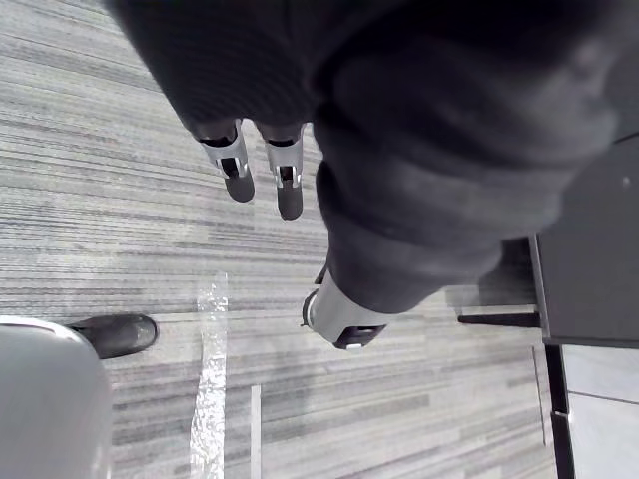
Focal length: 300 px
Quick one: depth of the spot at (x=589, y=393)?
It's 35.5 inches away.
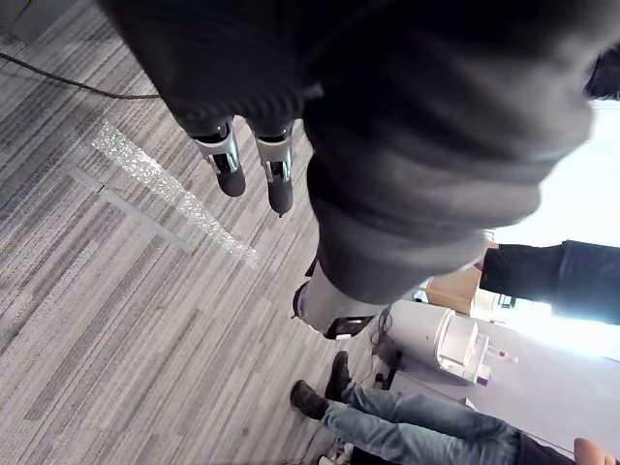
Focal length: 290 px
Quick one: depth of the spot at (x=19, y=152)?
It's 18.8 inches away.
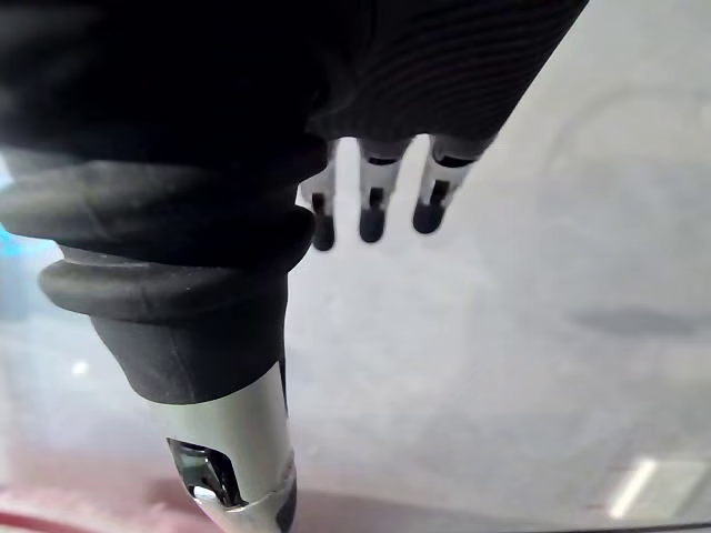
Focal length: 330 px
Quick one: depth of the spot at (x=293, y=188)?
It's 2.3 inches away.
